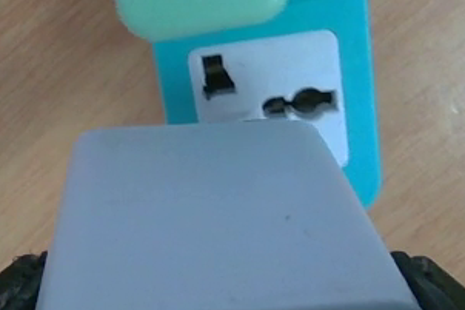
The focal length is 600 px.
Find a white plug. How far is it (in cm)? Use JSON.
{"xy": [228, 307], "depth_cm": 7.0}
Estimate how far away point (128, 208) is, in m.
0.09
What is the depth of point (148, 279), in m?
0.07
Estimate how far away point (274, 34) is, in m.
0.13
